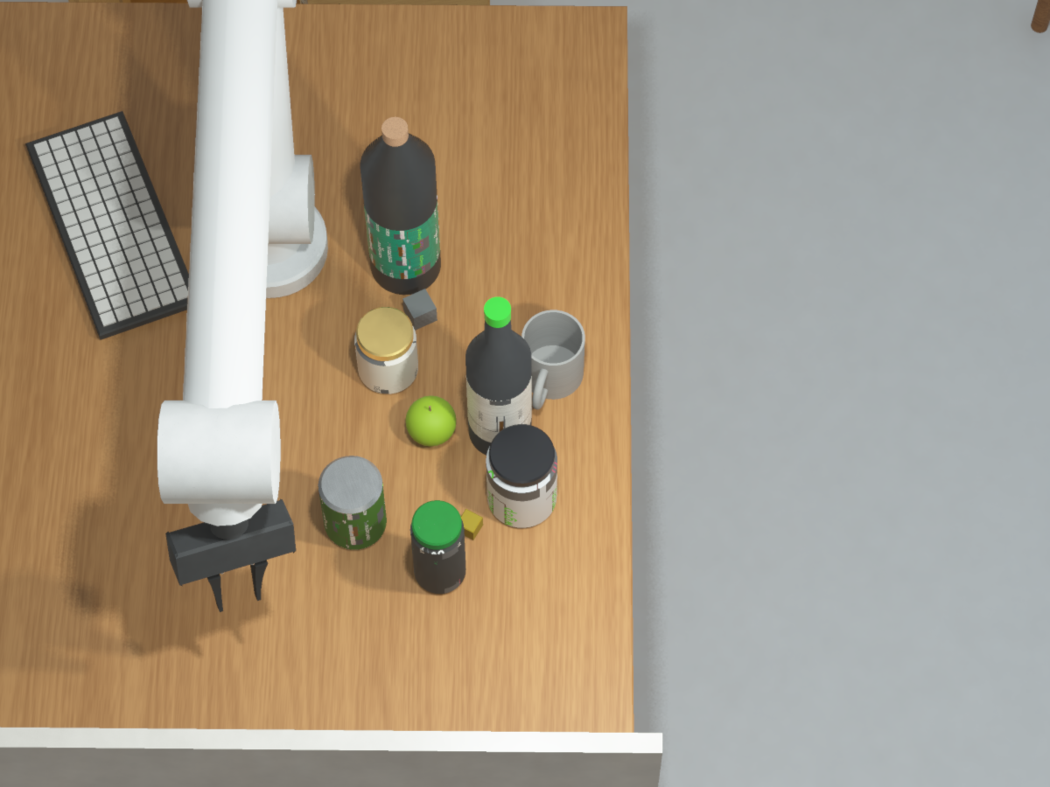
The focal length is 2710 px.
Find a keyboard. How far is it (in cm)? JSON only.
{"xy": [111, 224], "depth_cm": 337.8}
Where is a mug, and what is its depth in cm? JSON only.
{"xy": [555, 355], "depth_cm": 330.4}
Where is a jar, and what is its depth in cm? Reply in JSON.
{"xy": [521, 476], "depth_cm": 309.7}
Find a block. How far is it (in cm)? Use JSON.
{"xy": [472, 524], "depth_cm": 317.9}
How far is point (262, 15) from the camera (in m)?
2.968
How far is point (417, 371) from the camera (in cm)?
329.1
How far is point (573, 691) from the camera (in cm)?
310.9
